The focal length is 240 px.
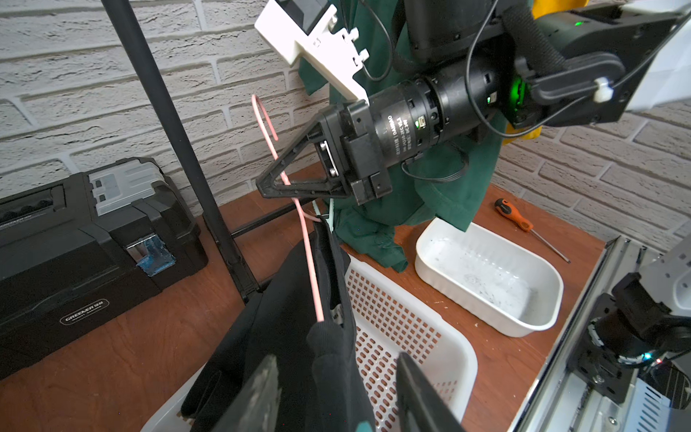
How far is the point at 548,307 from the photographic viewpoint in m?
0.432

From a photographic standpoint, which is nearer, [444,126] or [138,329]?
[444,126]

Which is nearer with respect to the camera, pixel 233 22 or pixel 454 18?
pixel 454 18

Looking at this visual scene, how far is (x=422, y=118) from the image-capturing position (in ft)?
0.664

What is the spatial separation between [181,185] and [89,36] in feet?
0.948

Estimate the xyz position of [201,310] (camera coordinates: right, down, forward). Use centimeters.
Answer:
(-27.8, 17.1, 45.9)

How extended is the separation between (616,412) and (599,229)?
1.460 feet

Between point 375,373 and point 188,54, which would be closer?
point 375,373

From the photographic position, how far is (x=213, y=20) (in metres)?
0.485

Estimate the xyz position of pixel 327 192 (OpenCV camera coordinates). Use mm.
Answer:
(-18, -20, 231)

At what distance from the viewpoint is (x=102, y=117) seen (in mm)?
442

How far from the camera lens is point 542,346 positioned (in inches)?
17.38

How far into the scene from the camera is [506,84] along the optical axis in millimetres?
203

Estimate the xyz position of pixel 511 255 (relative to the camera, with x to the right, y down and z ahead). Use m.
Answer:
(0.348, 0.079, 0.524)

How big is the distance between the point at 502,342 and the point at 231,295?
20.28 inches

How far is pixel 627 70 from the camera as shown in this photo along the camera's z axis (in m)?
0.181

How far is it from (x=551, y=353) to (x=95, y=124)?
91.2cm

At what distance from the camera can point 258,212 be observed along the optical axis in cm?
62.8

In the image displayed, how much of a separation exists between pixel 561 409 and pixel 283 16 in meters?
0.593

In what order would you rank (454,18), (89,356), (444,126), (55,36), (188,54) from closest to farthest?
(454,18) → (444,126) → (55,36) → (89,356) → (188,54)

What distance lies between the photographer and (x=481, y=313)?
45.2 cm

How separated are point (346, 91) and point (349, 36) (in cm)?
4.5

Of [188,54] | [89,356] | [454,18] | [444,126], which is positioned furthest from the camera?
[188,54]
